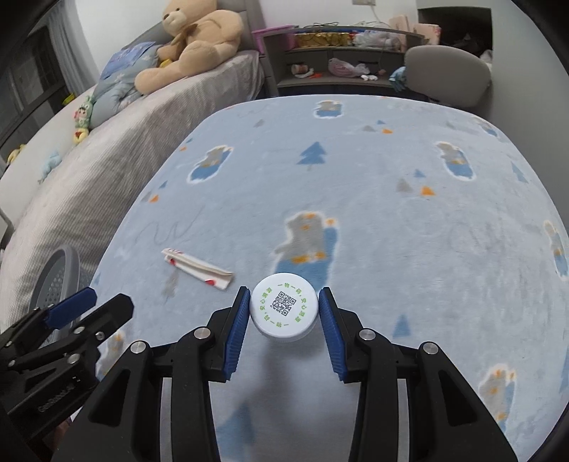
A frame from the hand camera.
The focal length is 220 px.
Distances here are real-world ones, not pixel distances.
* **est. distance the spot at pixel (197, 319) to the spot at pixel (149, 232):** 0.143 m
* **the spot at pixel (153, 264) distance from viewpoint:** 0.205 m
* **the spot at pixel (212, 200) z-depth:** 0.243 m
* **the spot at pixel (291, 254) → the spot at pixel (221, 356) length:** 0.120 m
